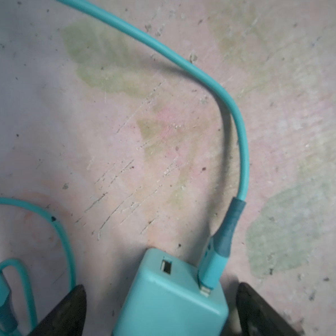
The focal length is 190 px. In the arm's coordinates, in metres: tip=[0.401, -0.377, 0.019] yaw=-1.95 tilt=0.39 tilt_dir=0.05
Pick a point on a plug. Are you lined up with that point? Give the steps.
Plug: pixel (171, 296)
Spot straight below the gripper: (157, 292)
Error right in the image ≈ 0.008 m
Error up in the image ≈ 0.009 m (measured parallel to the ground, though from here the point appears below the landing spot)
Image right, in the arm's axes = (cos(yaw), sin(yaw)) = (cos(-1.95), sin(-1.95)) = (-0.370, -0.929)
Image up, in the arm's axes = (-sin(yaw), cos(yaw)) = (0.929, -0.370)
Move = error right · image right + error up · image up = 0.008 · (-0.370, -0.929) + 0.009 · (0.929, -0.370) = (0.005, -0.011) m
Target = tip + move = (0.401, -0.377) + (0.005, -0.011) = (0.406, -0.388) m
Distance to move = √(0.005² + (-0.011)²) = 0.012 m
Lined up (within 0.02 m)? 0.012 < 0.02, so yes
